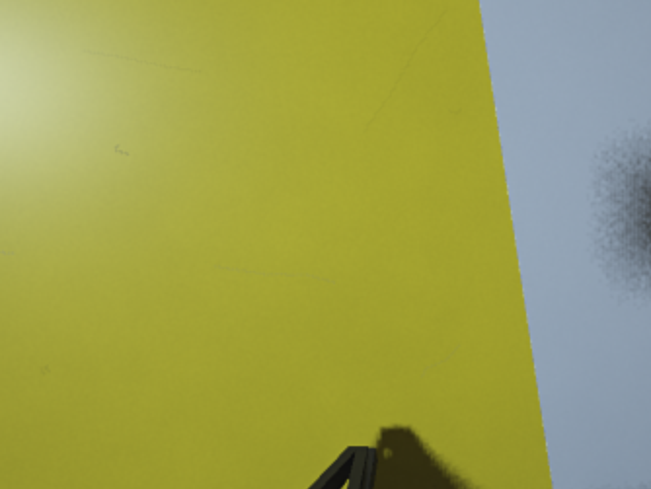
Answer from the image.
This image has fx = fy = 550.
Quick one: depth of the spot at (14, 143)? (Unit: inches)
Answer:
4.5 in
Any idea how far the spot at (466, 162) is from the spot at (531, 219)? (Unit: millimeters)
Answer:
18 mm
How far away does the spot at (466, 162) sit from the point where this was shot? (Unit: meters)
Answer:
0.108 m
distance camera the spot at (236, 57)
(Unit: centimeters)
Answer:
10.8 cm
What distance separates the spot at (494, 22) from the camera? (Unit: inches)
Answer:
4.0 in
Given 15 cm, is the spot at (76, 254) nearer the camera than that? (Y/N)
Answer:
Y
